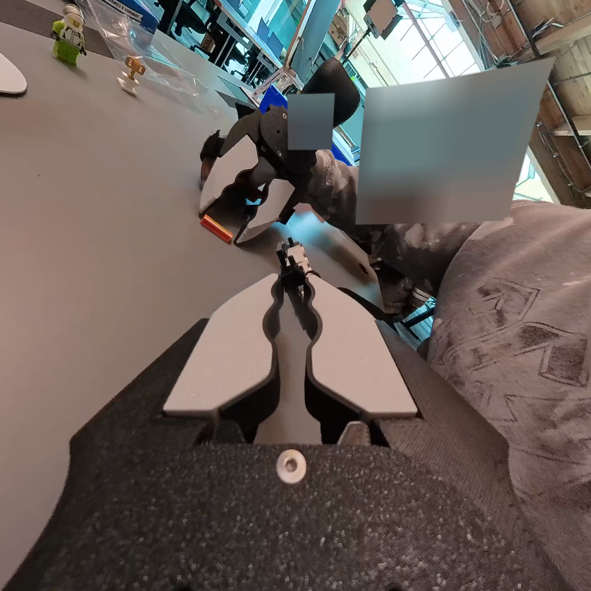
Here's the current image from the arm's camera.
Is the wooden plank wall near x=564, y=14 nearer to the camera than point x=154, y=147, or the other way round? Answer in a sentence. Between point x=154, y=147 and the wooden plank wall near x=564, y=14, the one more in the foreground is point x=154, y=147.
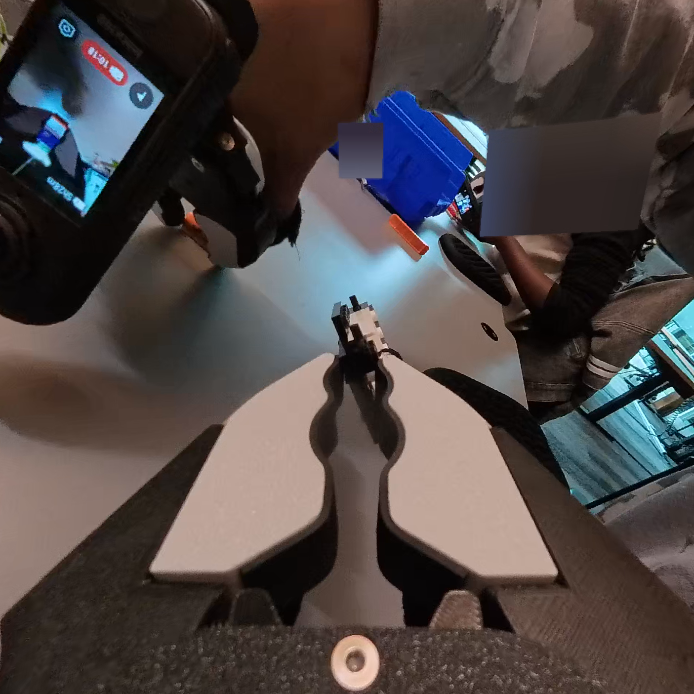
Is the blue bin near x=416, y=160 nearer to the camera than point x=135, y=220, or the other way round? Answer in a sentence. Between point x=135, y=220 and the blue bin near x=416, y=160, the one more in the foreground is point x=135, y=220.
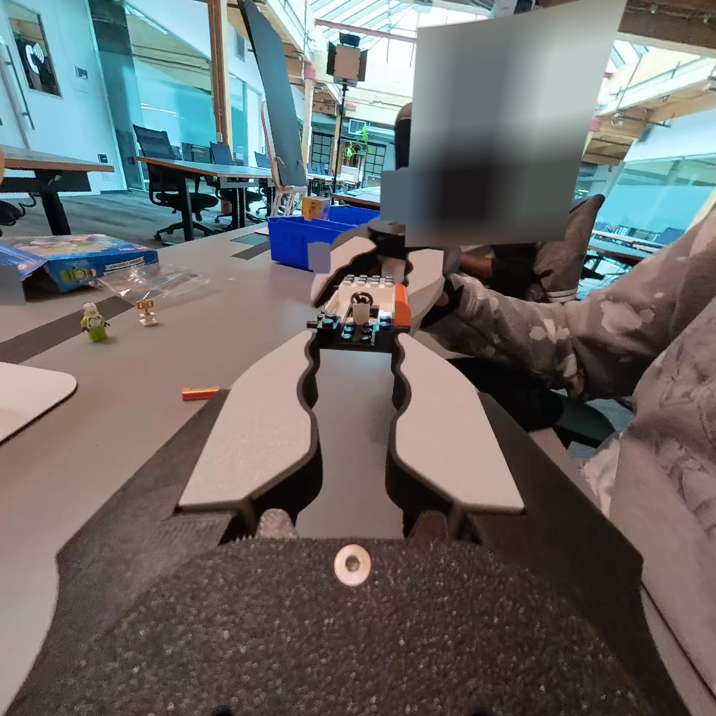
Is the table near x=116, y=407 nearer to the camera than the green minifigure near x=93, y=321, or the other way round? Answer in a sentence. Between the green minifigure near x=93, y=321 and the table near x=116, y=407, the one more in the foreground is the table.
